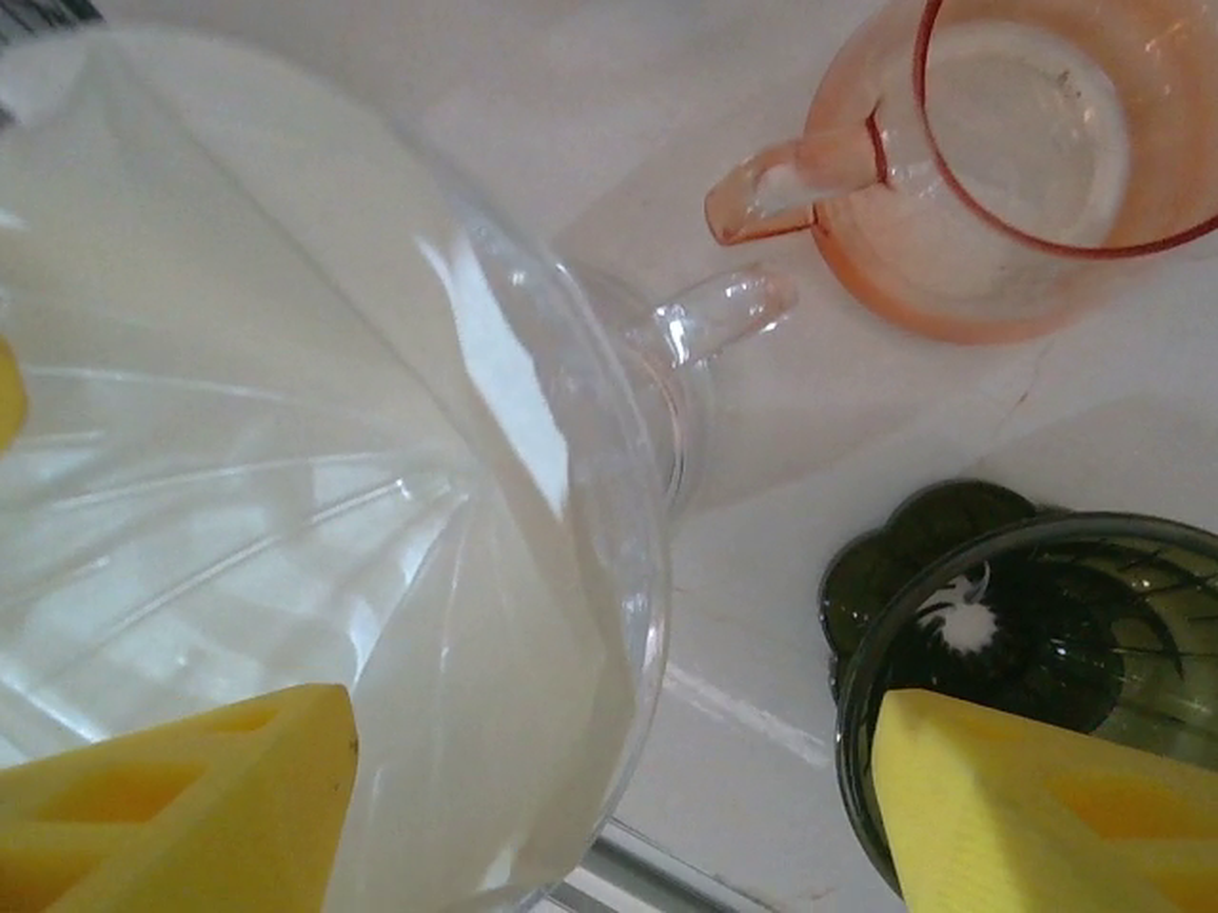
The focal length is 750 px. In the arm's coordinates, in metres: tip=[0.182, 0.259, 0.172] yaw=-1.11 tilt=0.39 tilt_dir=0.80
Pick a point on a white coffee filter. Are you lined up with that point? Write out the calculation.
White coffee filter: pixel (248, 457)
Spot straight below the gripper: (677, 512)
Offset right in the image ≈ -0.137 m
Offset up in the image ≈ 0.018 m
Image right, in the arm's axes = (cos(yaw), sin(yaw)) = (cos(-1.11), sin(-1.11)) = (0.445, -0.896)
Image up, in the arm's axes = (-sin(yaw), cos(yaw)) = (0.896, 0.445)
Move = offset right × image right + offset up × image up = -0.137 × (0.445, -0.896) + 0.018 × (0.896, 0.445) = (-0.045, 0.131) m
Goal = tip + move = (0.182, 0.259) + (-0.045, 0.131) = (0.137, 0.390) m
Length of the move = √((-0.045)² + 0.131²) = 0.139 m
Lined up (within 0.02 m)? 0.139 ≥ 0.02, so no
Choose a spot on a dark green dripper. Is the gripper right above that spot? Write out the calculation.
Dark green dripper: pixel (1028, 628)
Spot straight below the gripper: (677, 512)
Offset right in the image ≈ 0.108 m
Offset up in the image ≈ -0.031 m
Image right, in the arm's axes = (cos(yaw), sin(yaw)) = (cos(-1.11), sin(-1.11)) = (0.445, -0.896)
Image up, in the arm's axes = (-sin(yaw), cos(yaw)) = (0.896, 0.445)
Move = offset right × image right + offset up × image up = 0.108 × (0.445, -0.896) + (-0.031) × (0.896, 0.445) = (0.020, -0.111) m
Goal = tip + move = (0.182, 0.259) + (0.020, -0.111) = (0.202, 0.148) m
Length of the move = √(0.020² + (-0.111)²) = 0.113 m
Lined up (within 0.02 m)? 0.113 ≥ 0.02, so no
